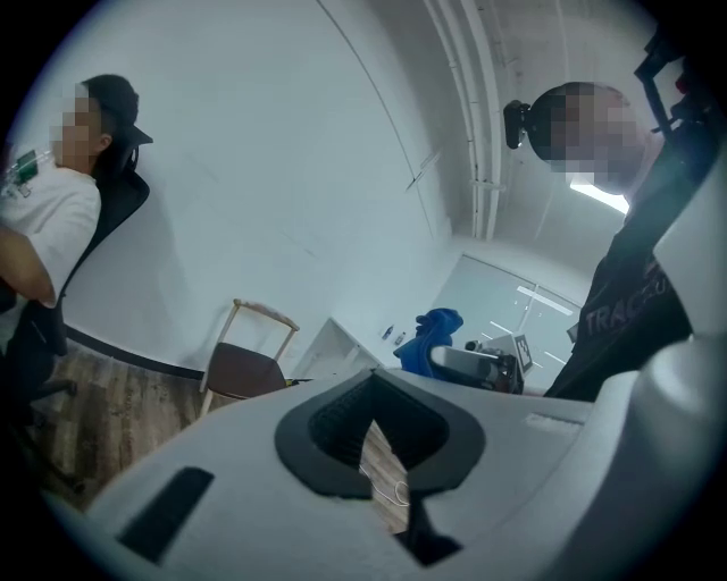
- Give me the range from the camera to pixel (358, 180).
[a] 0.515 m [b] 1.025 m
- [b]
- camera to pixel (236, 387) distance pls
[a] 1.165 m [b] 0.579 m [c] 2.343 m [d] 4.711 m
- [b]
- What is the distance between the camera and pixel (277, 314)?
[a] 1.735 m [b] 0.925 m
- [b]
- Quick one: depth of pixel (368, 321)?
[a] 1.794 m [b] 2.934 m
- [a]
